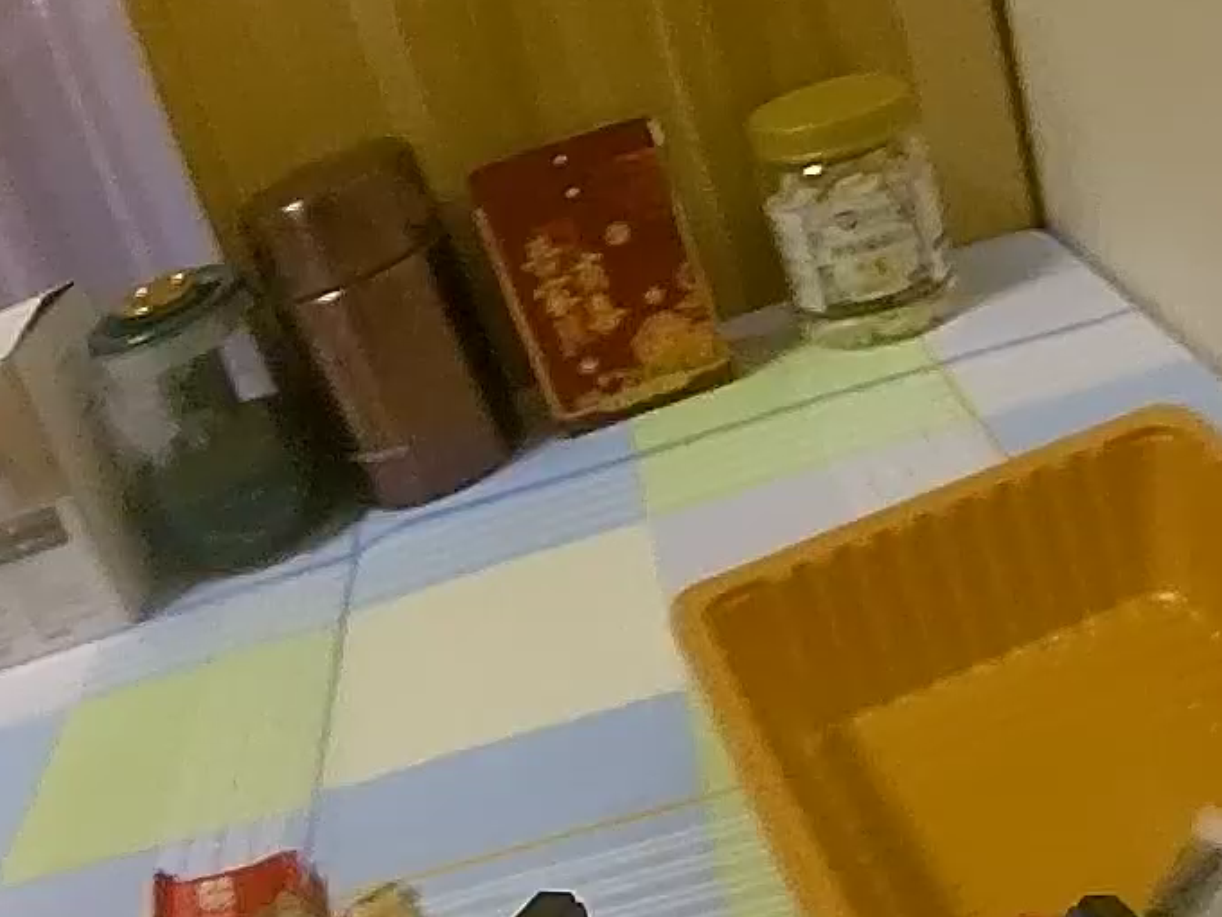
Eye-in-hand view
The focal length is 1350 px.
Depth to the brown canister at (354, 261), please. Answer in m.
0.685 m
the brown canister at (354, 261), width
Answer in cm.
9.5 cm
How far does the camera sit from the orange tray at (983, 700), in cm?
49.5 cm
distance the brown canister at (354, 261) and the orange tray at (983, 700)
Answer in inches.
16.8 in
